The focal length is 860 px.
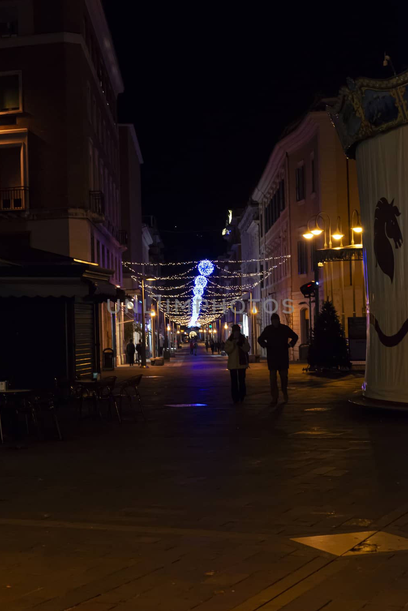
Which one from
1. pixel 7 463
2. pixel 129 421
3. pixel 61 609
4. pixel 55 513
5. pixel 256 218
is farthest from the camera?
pixel 256 218

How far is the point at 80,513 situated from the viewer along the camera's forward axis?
739 centimetres

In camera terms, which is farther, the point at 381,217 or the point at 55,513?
the point at 381,217

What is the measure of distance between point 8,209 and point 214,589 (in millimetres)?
31669

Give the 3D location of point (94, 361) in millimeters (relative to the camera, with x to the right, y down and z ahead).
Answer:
(-2988, 1530, 23361)

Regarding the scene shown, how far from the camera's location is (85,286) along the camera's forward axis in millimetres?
19765

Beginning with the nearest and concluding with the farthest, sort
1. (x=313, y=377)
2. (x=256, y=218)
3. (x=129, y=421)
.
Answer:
(x=129, y=421), (x=313, y=377), (x=256, y=218)

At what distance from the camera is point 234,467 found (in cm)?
972

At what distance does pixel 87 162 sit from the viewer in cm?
3652

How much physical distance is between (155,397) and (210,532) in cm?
1522

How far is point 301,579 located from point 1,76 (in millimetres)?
34171

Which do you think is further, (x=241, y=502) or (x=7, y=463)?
(x=7, y=463)

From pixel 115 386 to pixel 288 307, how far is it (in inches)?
957

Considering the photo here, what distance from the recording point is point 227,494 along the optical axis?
810 centimetres

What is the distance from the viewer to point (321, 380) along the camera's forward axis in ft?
86.9

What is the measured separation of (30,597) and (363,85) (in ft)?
40.4

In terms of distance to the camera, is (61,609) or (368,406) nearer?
(61,609)

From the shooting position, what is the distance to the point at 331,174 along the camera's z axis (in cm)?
3987

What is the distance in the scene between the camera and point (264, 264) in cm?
6246

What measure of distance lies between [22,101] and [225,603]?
33.5 metres

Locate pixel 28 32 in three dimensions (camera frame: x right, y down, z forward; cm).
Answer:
(-740, -1149, 3594)

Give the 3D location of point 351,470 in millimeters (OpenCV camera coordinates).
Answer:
(1600, 1787, 9293)

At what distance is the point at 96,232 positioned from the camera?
3909 cm
